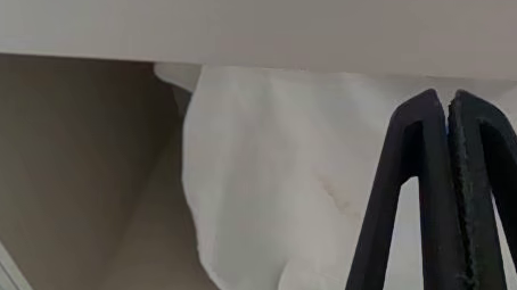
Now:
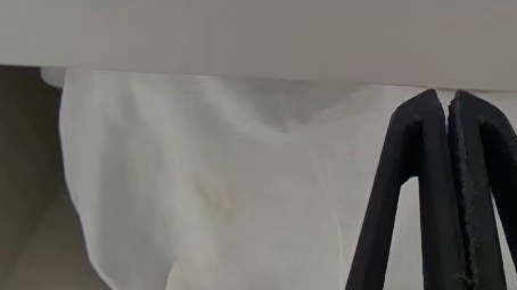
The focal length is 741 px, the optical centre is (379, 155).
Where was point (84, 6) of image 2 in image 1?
[288, 2]
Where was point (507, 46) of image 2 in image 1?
out of view
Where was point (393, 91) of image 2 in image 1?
out of view
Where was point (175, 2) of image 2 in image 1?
out of view
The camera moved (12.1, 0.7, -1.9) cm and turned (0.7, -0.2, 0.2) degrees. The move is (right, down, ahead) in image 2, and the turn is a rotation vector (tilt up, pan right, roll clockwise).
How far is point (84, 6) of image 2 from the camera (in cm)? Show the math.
In image 1: (288, 2)
Lens distortion: small
With the camera's turn undone = (288, 2) rotated by (-0.7, 0.2, -0.2) degrees = (290, 12)
Shift in x = 290 − 84 = 206 px
Pixels from centre = 290 − 379 = -89 px
Depth = (focal length × move right − pixels from centre × move ahead) ÷ shift = (741 × 12.1 − (-89) × (-1.9)) ÷ 206 = (8966.1 − 169.1) ÷ 206 = 8797 ÷ 206 = 42.7 cm
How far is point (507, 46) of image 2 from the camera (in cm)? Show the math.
In image 1: out of view, so can't triangulate
Depth ≈ 41.1 cm
